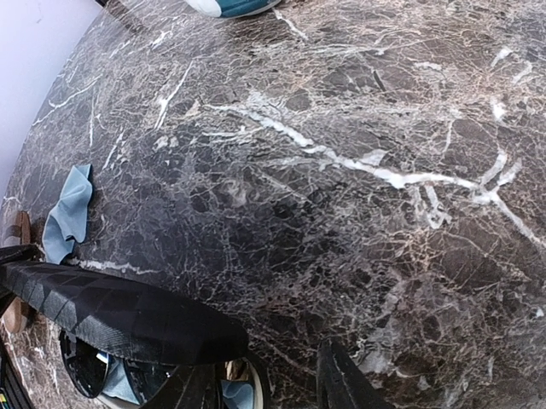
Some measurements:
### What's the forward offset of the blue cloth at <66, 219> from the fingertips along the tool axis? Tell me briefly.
13.1 centimeters ahead.

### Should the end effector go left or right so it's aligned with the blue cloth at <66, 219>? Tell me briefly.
Left.

